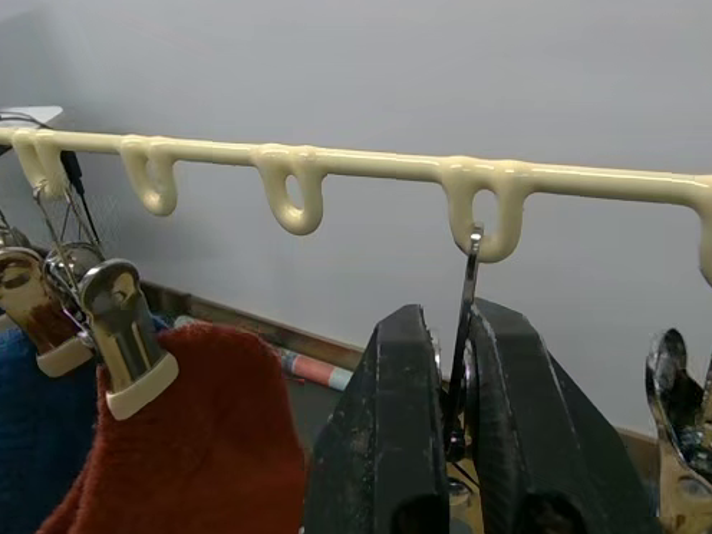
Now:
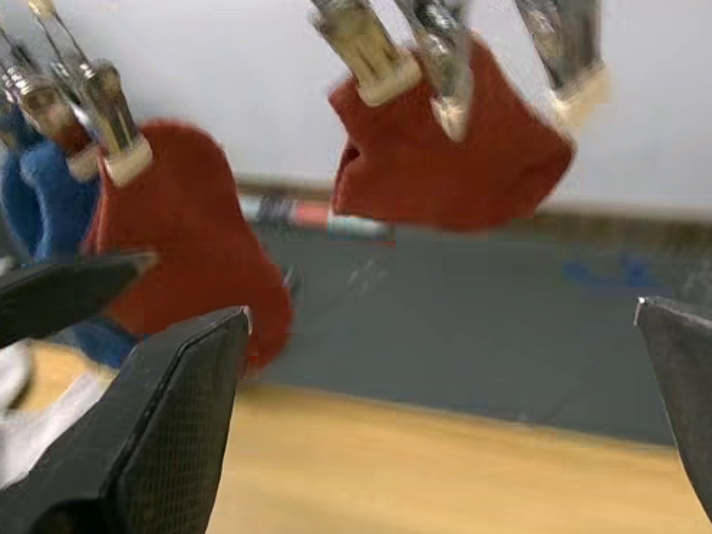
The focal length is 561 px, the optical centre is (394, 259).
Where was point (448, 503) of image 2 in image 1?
out of view
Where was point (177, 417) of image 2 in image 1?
on the gripper
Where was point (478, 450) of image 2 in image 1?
out of view
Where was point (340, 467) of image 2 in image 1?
out of view
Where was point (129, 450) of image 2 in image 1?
on the gripper
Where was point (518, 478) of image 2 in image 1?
out of view
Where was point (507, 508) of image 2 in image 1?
out of view
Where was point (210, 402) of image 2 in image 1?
on the gripper
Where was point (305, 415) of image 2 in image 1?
out of view
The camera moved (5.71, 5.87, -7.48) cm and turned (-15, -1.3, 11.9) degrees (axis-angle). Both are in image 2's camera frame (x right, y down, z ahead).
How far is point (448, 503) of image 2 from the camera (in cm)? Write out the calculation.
Match in image 1: out of view, so can't triangulate
Depth by eye ≈ 27.8 cm
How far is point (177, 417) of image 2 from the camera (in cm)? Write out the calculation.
Match in image 1: it moves with the camera, so can't triangulate
Depth by eye ≈ 7.1 cm
